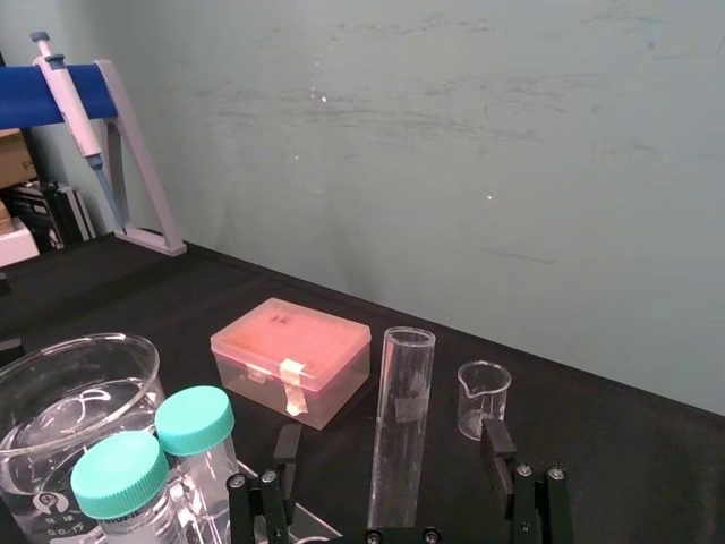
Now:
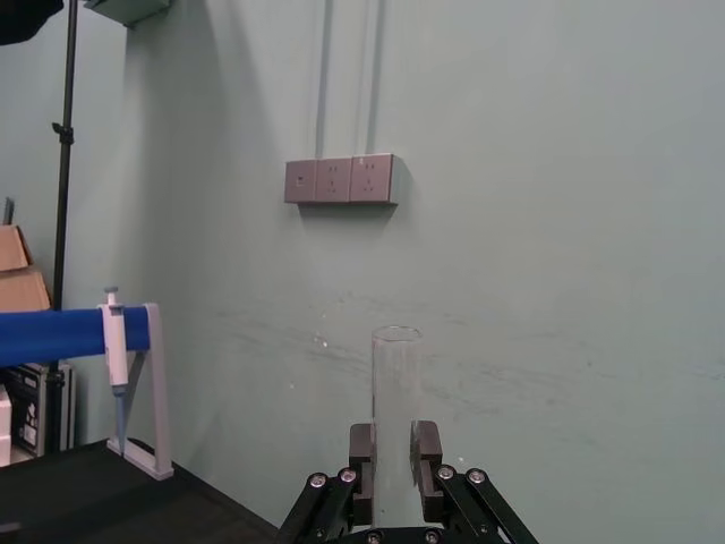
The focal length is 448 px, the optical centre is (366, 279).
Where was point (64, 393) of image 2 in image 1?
[75, 212]
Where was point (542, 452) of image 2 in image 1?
[582, 172]
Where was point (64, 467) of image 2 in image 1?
[75, 257]
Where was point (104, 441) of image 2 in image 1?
[112, 233]
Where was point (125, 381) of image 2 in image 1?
[97, 151]
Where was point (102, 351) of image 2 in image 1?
[60, 119]
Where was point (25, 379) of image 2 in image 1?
[34, 207]
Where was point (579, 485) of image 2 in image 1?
[624, 200]
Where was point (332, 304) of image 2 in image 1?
[324, 45]
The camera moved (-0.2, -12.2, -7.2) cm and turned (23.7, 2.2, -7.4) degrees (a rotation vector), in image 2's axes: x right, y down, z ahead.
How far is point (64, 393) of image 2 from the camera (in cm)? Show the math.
Match in image 1: (75, 212)
Lens distortion: small
Without the rotation = (75, 212) rotated by (-23.7, -2.2, 7.4) degrees = (47, 361)
Parallax in y = 361 - 393 = -32 px
Pixels from centre = 361 - 279 = 82 px
Depth = (focal length * move down - pixels from centre * move ahead) / parallax = (448 * (-12.2) - 82 * (-7.2)) / (-32) = (-5465.6 - (-590.4)) / (-32) = -4875.2 / (-32) = 152.3 cm
